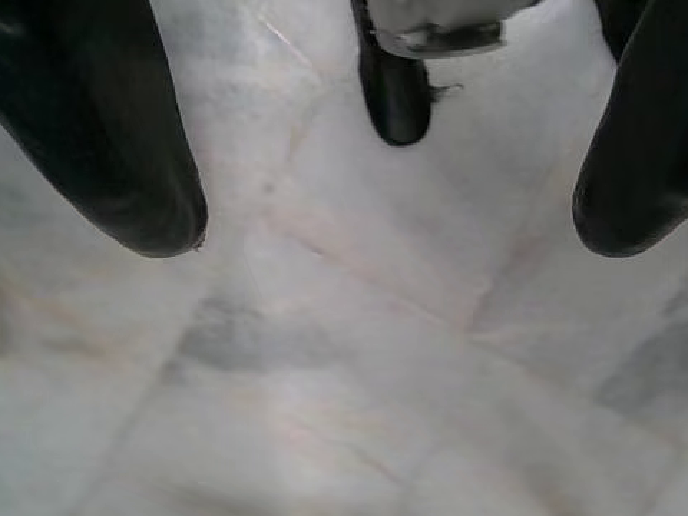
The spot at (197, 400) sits 65.2 cm from the camera.
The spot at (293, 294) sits 63.6 cm from the camera.
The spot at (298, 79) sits 60.7 cm from the camera.
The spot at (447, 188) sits 61.6 cm from the camera.
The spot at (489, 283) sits 62.7 cm from the camera.
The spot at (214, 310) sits 64.1 cm from the camera.
